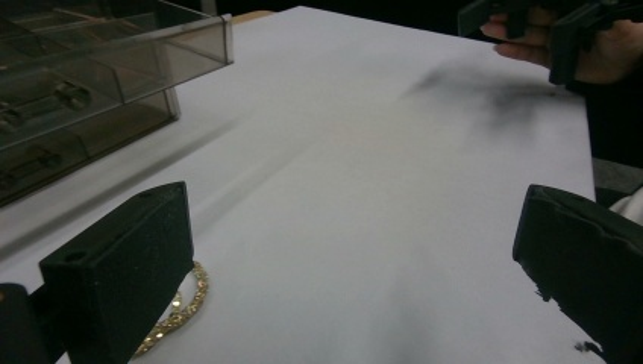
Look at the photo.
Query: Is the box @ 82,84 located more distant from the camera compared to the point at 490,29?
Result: No
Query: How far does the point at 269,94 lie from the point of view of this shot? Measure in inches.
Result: 13.4in
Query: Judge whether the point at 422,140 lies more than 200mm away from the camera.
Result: Yes
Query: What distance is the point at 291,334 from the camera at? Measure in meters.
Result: 0.150m
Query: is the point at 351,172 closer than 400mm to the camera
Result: Yes
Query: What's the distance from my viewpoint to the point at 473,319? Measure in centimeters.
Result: 16.1cm
